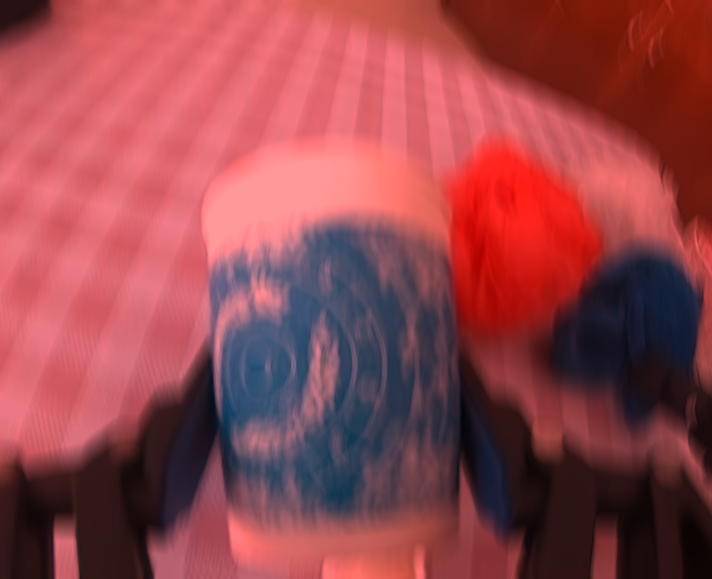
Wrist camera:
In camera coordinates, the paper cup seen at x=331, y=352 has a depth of 0.077 m.
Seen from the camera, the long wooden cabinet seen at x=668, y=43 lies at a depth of 0.744 m.
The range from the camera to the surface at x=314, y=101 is 0.228 m.
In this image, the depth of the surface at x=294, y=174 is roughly 0.088 m.
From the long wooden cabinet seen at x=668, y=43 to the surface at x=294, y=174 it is 1.174 m.
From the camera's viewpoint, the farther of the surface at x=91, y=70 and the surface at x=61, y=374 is the surface at x=91, y=70.
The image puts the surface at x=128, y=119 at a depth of 0.180 m.
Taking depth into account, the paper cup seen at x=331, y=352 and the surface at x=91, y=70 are 0.229 m apart.
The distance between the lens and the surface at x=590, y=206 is 0.199 m.
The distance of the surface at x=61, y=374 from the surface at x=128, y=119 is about 0.130 m.
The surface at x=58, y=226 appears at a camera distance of 0.140 m.
